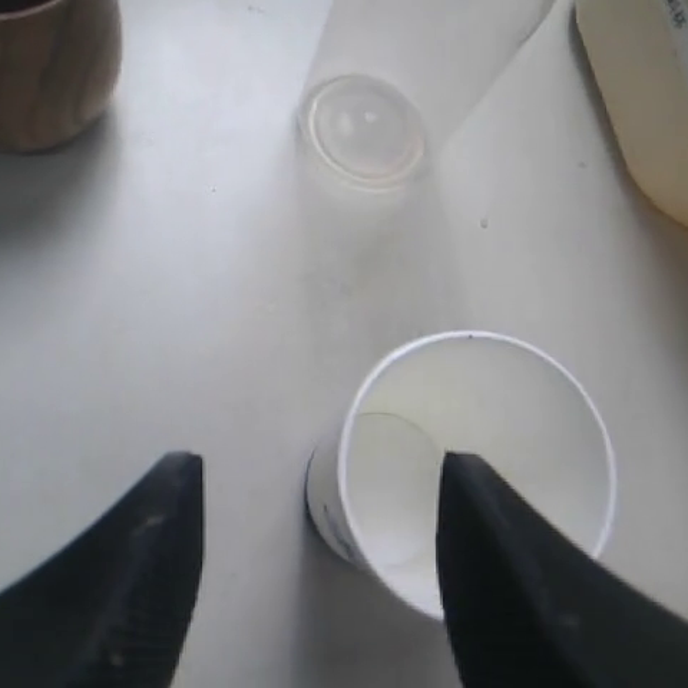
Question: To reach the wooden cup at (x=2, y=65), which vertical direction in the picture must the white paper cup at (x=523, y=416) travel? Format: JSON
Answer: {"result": "up"}

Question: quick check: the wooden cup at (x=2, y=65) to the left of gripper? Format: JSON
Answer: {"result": true}

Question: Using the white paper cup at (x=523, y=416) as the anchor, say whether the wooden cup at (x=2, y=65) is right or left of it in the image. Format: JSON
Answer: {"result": "left"}

